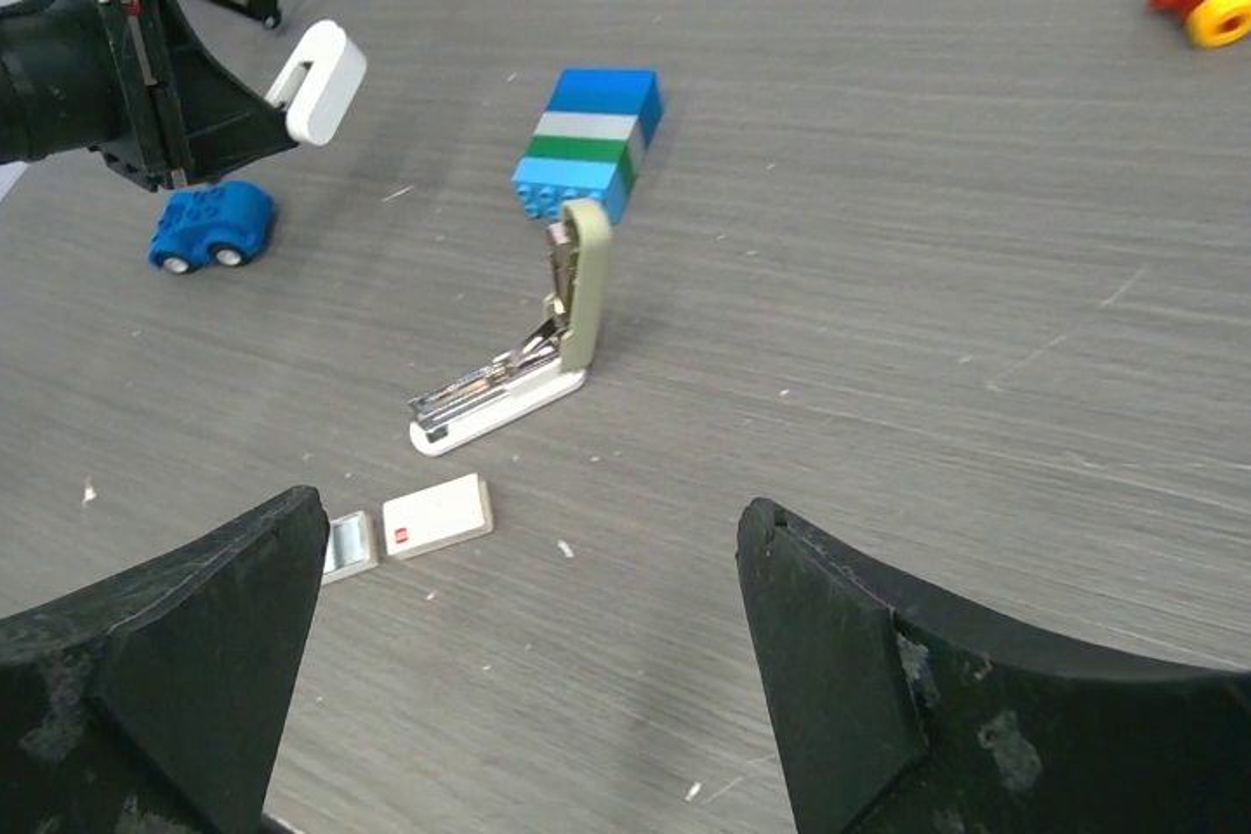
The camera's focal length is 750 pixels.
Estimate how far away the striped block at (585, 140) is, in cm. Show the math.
True span ≈ 7.0 cm
Edge pixels: (539, 122), (640, 163)
Span in the image = √((640 − 539)² + (163 − 122)²) = 109 px
Depth = focal length × true span / span in the image = 750 × 7.0 / 109 = 48.2 cm
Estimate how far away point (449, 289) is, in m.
0.480
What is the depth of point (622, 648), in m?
0.355
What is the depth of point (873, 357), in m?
0.378
